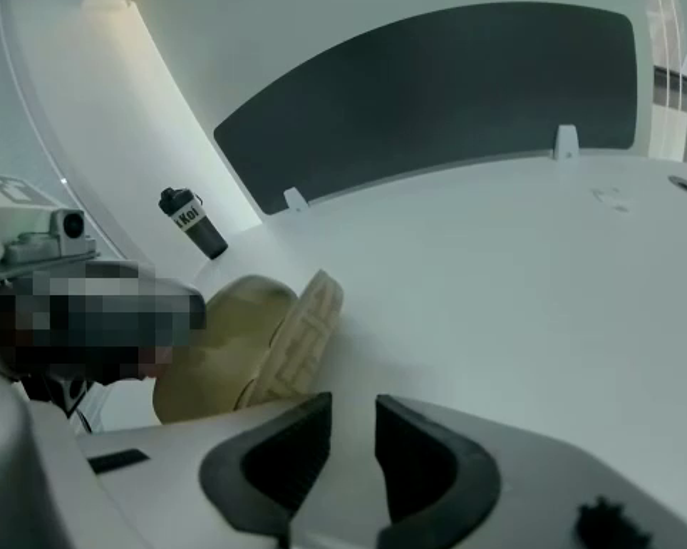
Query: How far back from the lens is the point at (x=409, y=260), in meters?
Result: ~0.226 m.
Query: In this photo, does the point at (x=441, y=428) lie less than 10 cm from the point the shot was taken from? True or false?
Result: True.
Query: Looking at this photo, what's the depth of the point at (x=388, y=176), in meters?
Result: ~0.383 m.
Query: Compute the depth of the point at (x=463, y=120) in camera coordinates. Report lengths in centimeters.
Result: ~27.3 cm.
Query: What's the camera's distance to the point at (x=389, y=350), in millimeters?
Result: ~163 mm.
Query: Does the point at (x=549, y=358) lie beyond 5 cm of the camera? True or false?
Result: True.
